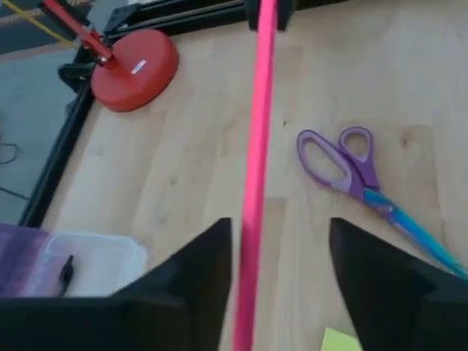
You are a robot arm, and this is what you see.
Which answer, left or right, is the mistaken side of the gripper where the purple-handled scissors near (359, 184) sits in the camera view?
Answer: left
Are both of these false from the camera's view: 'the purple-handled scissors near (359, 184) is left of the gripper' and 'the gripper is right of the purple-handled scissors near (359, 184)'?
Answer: yes
